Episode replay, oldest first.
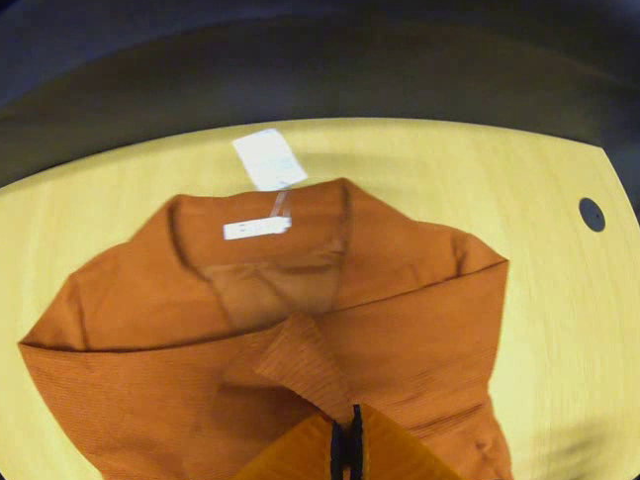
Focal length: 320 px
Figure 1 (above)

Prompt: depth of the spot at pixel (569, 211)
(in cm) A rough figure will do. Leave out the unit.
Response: 28

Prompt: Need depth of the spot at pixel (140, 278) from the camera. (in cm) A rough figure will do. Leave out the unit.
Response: 24

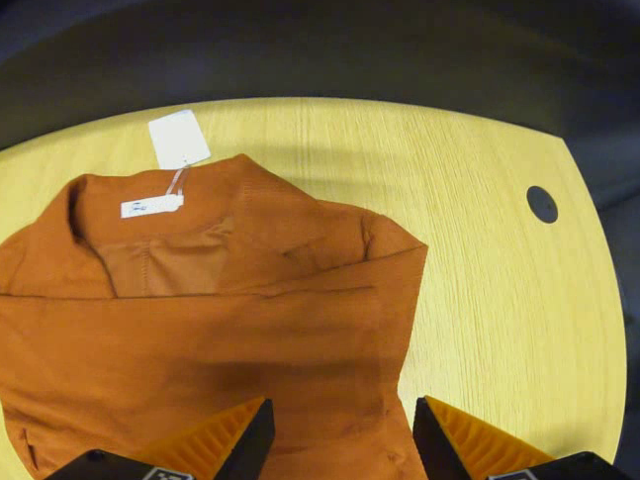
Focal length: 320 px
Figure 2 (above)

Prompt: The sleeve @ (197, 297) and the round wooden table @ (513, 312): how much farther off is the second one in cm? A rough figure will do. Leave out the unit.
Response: 4

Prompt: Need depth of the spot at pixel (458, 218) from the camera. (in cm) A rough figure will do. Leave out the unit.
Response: 29

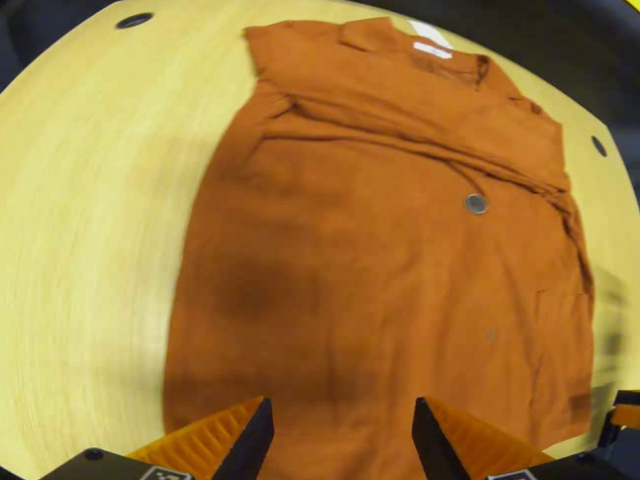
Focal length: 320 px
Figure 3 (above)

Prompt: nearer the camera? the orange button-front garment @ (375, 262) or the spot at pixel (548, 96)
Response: orange button-front garment @ (375, 262)

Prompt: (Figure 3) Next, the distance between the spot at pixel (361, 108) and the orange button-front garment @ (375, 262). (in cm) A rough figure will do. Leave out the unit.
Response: 15

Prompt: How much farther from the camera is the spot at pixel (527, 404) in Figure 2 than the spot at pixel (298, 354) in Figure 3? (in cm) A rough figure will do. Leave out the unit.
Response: 4

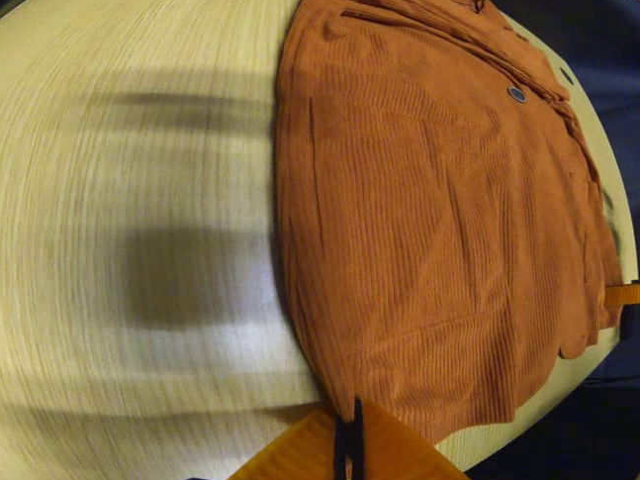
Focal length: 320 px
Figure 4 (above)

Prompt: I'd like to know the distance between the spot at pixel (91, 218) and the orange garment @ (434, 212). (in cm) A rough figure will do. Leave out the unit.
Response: 17

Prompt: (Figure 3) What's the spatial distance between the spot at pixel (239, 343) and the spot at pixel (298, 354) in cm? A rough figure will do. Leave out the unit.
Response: 4

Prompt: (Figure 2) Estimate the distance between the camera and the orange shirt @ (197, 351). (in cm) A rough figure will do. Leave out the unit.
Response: 21

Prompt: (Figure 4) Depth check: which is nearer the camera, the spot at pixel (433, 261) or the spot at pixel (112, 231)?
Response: spot at pixel (112, 231)

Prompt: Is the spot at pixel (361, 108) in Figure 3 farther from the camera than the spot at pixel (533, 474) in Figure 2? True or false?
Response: True

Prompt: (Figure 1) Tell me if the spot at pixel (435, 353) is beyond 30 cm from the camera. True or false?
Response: False

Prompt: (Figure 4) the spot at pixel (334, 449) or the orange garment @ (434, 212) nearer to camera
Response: spot at pixel (334, 449)

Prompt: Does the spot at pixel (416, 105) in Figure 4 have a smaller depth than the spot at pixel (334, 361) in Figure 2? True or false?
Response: True

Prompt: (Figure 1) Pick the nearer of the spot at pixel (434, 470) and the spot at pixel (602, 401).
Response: spot at pixel (434, 470)

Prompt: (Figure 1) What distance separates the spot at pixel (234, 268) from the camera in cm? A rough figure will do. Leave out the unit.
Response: 24

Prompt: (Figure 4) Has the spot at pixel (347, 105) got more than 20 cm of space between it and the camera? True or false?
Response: False

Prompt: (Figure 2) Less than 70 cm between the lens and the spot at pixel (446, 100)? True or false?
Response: True

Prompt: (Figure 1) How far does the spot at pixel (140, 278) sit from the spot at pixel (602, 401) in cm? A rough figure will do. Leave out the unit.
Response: 49

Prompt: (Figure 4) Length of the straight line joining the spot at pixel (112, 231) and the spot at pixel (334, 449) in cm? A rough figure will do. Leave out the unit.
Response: 13

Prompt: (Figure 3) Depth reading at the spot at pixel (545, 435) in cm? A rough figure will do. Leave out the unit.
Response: 21

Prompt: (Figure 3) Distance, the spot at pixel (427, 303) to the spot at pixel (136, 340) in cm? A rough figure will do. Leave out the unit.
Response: 22

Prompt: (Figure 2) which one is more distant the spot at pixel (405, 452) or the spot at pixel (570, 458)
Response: spot at pixel (405, 452)

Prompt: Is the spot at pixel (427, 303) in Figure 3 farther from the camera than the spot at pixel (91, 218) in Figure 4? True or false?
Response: True

